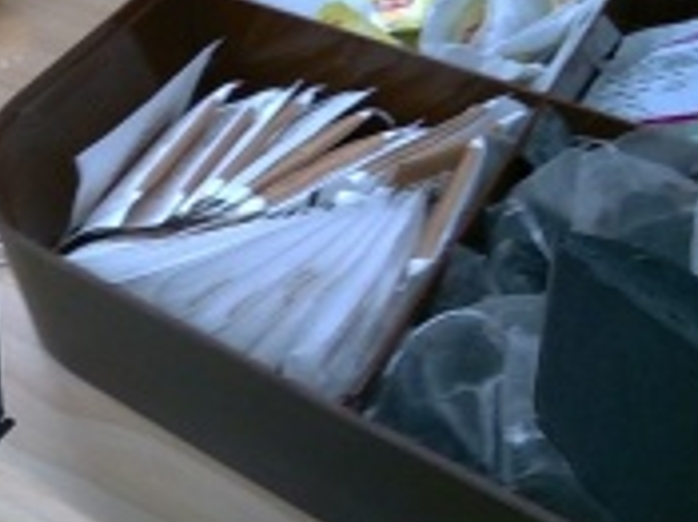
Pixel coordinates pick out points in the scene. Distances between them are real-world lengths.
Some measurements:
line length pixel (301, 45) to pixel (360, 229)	89 mm
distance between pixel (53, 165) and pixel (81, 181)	9 mm
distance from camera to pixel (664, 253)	207 mm
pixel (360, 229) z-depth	226 mm
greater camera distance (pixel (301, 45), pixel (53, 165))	Pixel (301, 45)
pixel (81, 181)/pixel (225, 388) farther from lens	Pixel (81, 181)
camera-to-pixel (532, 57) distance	289 mm
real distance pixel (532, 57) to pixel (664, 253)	104 mm
